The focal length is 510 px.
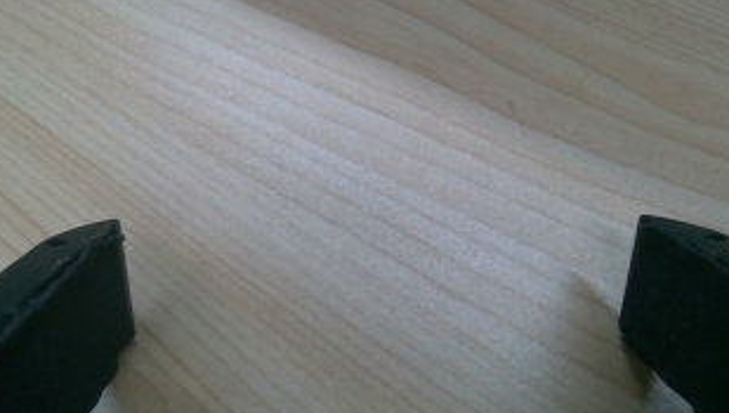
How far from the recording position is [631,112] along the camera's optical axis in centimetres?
12.5

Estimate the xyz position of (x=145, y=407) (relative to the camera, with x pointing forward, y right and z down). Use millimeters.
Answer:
(89, -39, 36)

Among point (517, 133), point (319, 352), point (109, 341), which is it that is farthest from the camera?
point (517, 133)

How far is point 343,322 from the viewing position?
0.324ft

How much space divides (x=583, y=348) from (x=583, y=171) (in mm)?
39

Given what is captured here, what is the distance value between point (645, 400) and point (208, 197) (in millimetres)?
93

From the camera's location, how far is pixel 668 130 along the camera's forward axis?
0.123 metres

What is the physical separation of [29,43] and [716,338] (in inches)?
6.01

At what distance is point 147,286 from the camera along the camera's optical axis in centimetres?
9.9

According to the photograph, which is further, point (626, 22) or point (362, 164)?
point (626, 22)

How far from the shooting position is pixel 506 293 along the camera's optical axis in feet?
0.340

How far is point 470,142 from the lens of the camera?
0.118 meters

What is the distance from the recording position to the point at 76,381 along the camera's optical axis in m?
0.066

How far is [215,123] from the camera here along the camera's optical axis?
11.6cm

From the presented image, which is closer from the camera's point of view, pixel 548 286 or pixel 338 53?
pixel 548 286

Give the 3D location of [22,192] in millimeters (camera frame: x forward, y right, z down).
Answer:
(105, -74, -3)

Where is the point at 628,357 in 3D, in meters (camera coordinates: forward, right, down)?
(0.100, 0.049, 0.028)

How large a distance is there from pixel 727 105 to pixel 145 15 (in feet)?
0.481

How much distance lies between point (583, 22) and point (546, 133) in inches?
1.52

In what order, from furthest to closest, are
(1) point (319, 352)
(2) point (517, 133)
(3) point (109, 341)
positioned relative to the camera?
1. (2) point (517, 133)
2. (1) point (319, 352)
3. (3) point (109, 341)

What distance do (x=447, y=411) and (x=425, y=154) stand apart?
0.054 meters

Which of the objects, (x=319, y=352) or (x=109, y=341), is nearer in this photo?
(x=109, y=341)

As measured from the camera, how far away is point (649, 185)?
0.116 m
